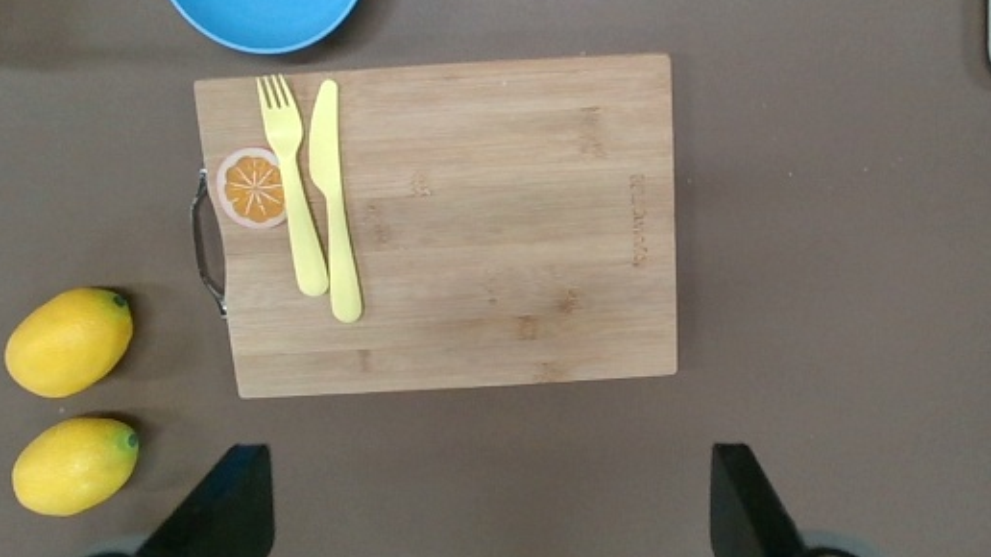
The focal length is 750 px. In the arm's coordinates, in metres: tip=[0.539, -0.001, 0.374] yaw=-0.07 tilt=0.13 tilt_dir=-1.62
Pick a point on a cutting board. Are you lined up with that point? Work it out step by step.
Cutting board: at (509, 185)
Spot straight below the gripper: (523, 154)
Error right in the image: about -0.011 m
Error up in the image: about -0.022 m
Image right, in the arm's axes = (cos(yaw), sin(yaw)) = (cos(-0.07), sin(-0.07)) = (0.998, -0.070)
Image up, in the arm's axes = (-sin(yaw), cos(yaw)) = (0.070, 0.998)
Move = error right * image right + error up * image up = -0.011 * (0.998, -0.070) + (-0.022) * (0.070, 0.998) = (-0.013, -0.021) m
Target = tip + move = (0.539, -0.001) + (-0.013, -0.021) = (0.526, -0.022) m
Length of the move = sqrt((-0.013)^2 + (-0.021)^2) = 0.025 m
Lined up (within 0.02 m)? 0.025 >= 0.02, so no
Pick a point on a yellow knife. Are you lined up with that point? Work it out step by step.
Yellow knife: at (323, 137)
Spot straight below the gripper: (523, 154)
Error right in the image: about -0.137 m
Error up in the image: about 0.015 m
Image right, in the arm's axes = (cos(yaw), sin(yaw)) = (cos(-0.07), sin(-0.07)) = (0.998, -0.070)
Image up, in the arm's axes = (-sin(yaw), cos(yaw)) = (0.070, 0.998)
Move = error right * image right + error up * image up = -0.137 * (0.998, -0.070) + 0.015 * (0.070, 0.998) = (-0.136, 0.025) m
Target = tip + move = (0.539, -0.001) + (-0.136, 0.025) = (0.403, 0.024) m
Length of the move = sqrt((-0.136)^2 + 0.025^2) = 0.138 m
Lined up (within 0.02 m)? 0.138 >= 0.02, so no
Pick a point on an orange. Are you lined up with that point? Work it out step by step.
Orange: at (250, 181)
Spot straight below the gripper: (523, 154)
Error right in the image: about -0.190 m
Error up in the image: about -0.014 m
Image right, in the arm's axes = (cos(yaw), sin(yaw)) = (cos(-0.07), sin(-0.07)) = (0.998, -0.070)
Image up, in the arm's axes = (-sin(yaw), cos(yaw)) = (0.070, 0.998)
Move = error right * image right + error up * image up = -0.190 * (0.998, -0.070) + (-0.014) * (0.070, 0.998) = (-0.191, -0.001) m
Target = tip + move = (0.539, -0.001) + (-0.191, -0.001) = (0.348, -0.002) m
Length of the move = sqrt((-0.191)^2 + (-0.001)^2) = 0.191 m
Lined up (within 0.02 m)? 0.191 >= 0.02, so no
